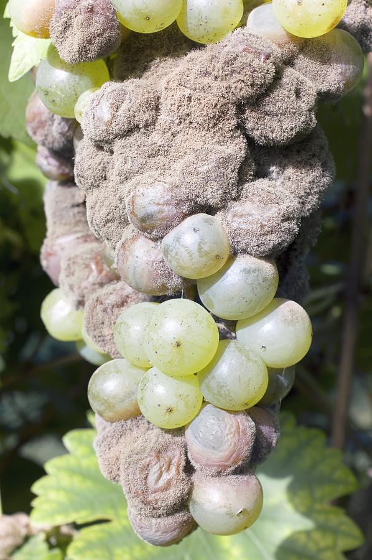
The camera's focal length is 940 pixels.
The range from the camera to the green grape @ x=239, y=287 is 0.187 m.
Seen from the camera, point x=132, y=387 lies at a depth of 0.204 m.
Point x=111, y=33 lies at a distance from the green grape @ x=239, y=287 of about 0.060 m.
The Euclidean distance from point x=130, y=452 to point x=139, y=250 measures 0.045 m.
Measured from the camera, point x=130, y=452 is 0.203 m away.
